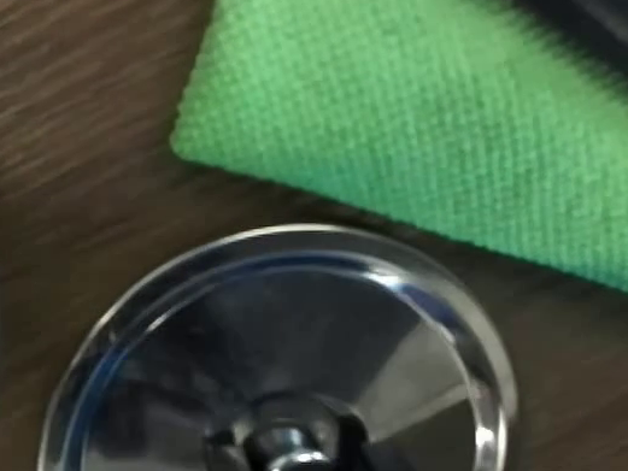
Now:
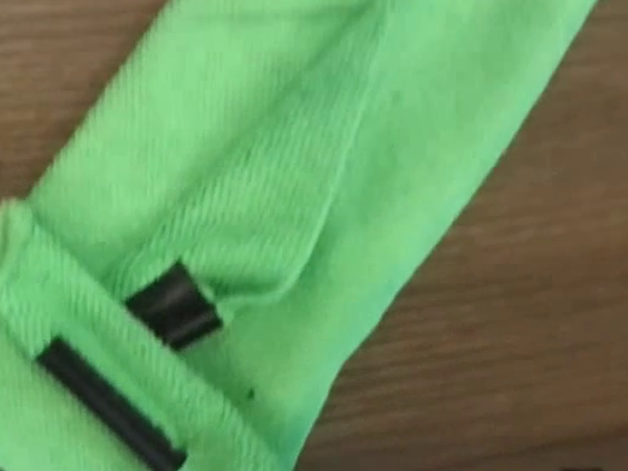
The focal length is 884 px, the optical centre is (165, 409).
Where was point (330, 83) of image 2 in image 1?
out of view
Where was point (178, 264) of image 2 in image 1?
out of view
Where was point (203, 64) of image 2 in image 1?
out of view
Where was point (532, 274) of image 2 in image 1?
out of view
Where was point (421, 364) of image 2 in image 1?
out of view
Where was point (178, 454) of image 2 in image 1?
out of view
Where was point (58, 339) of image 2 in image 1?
out of view
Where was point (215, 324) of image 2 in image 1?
out of view
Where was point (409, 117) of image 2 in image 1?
out of view
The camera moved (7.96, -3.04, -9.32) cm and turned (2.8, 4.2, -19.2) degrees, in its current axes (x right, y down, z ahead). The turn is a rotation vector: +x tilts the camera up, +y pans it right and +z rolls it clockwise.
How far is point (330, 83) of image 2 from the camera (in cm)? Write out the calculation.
Match in image 1: out of view, so can't triangulate
Estimated depth ≈ 21.3 cm
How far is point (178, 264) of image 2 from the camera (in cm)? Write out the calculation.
Match in image 1: out of view, so can't triangulate
Estimated depth ≈ 22.9 cm
